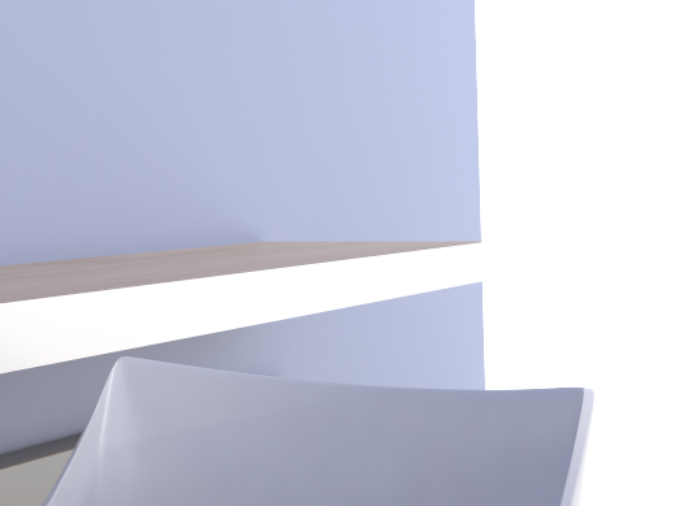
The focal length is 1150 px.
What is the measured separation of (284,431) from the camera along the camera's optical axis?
0.97 meters

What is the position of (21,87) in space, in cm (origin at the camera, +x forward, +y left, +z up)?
(164, 44, 23)

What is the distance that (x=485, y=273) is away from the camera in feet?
6.00

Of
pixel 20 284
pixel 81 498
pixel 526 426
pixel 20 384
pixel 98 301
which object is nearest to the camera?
pixel 526 426

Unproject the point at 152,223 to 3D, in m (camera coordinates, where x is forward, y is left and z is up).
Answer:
(1.86, 0.29, 0.05)

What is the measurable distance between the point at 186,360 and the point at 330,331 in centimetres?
43

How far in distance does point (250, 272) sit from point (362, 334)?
1.08 metres

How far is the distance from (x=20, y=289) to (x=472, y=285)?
174 centimetres

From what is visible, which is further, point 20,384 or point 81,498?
point 20,384

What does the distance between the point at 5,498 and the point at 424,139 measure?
1.37m

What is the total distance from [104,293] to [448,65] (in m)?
1.70

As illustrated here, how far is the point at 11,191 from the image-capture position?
1.62 meters

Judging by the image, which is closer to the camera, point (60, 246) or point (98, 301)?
point (98, 301)

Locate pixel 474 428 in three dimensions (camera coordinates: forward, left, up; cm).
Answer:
(86, -10, -13)

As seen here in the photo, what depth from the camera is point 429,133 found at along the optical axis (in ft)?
8.59

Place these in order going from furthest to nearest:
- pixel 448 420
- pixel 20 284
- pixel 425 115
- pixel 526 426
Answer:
pixel 425 115 > pixel 20 284 > pixel 448 420 > pixel 526 426

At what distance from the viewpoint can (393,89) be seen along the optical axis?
248 cm

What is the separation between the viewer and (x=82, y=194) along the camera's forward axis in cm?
174

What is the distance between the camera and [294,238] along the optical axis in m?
2.18

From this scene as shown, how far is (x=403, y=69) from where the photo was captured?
2519 mm

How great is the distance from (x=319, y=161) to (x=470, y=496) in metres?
1.45

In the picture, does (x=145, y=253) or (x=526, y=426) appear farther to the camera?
(x=145, y=253)

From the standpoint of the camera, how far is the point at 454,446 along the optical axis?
0.88m
